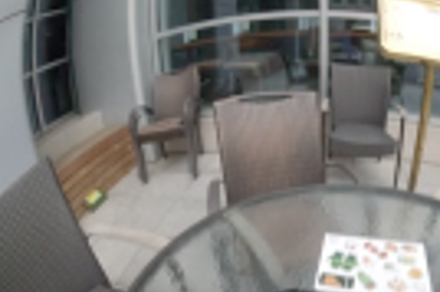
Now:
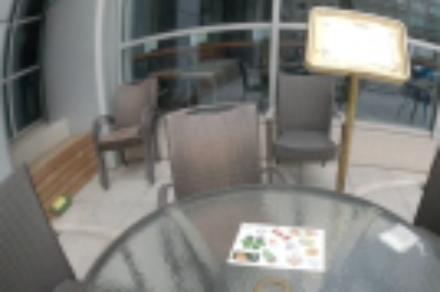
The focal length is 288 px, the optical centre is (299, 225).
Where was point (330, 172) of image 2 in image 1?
[386, 168]
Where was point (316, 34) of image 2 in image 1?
[388, 17]
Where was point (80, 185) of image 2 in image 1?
[116, 178]
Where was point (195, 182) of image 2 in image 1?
[248, 177]
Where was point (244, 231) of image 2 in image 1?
[330, 246]
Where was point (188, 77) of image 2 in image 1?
[231, 67]
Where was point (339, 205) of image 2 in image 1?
[431, 212]
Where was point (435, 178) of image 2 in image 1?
out of view
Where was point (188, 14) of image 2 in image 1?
[226, 5]
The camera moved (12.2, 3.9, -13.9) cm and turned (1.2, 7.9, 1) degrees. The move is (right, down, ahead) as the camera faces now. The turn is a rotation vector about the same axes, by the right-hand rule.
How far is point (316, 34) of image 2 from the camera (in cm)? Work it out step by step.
Same point in image 1: (388, 17)
Lens distortion: too large to triangulate
Depth ≈ 99.2 cm
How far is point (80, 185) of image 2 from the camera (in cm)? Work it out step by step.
Same point in image 1: (116, 178)
Lens distortion: too large to triangulate
Depth ≈ 240.0 cm
